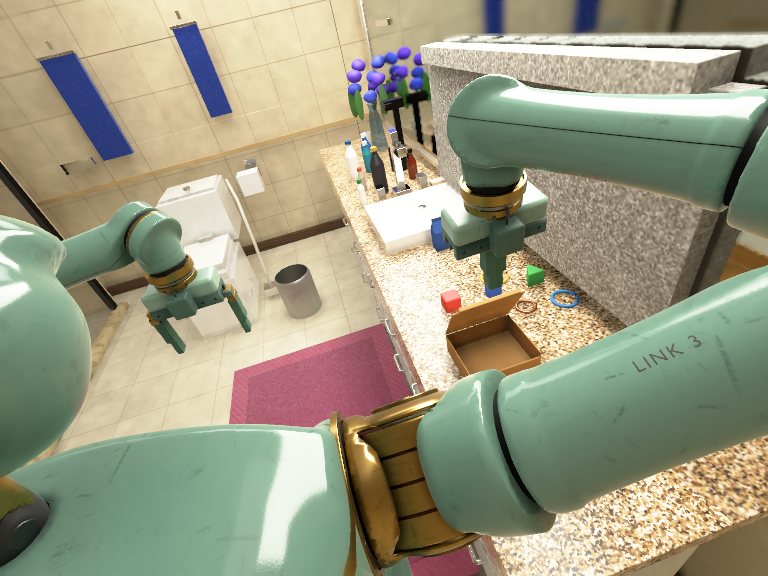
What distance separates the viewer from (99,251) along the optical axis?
1.617ft

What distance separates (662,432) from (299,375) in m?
2.186

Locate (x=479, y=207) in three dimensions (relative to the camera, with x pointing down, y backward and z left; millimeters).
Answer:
(-85, -392, -101)

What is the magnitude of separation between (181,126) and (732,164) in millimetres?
3561

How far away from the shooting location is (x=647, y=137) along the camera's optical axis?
236 millimetres

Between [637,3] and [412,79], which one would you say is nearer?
[637,3]

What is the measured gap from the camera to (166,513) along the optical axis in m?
0.203

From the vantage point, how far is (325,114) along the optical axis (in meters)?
3.212

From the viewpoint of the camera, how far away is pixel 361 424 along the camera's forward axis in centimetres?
28.2

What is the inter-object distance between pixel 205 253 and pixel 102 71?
1.528 m

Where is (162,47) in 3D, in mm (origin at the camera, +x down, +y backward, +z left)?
(-1756, -2699, 1617)

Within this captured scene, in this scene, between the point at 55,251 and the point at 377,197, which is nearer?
the point at 55,251

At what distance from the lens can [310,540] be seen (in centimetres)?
20.1

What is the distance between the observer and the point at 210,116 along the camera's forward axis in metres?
3.007

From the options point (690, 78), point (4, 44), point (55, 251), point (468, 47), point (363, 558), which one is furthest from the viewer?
point (4, 44)

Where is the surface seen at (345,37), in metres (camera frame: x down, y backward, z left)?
(-1.995, -2.944, 0.307)

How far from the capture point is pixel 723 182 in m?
0.212

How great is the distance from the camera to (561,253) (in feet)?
3.333

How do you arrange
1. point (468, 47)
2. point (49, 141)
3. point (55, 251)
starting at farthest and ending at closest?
point (49, 141) > point (468, 47) > point (55, 251)

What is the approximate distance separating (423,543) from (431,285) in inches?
40.63

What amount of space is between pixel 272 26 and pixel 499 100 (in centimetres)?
321.1

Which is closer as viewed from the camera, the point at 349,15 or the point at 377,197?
the point at 377,197

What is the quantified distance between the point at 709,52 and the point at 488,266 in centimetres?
47.4
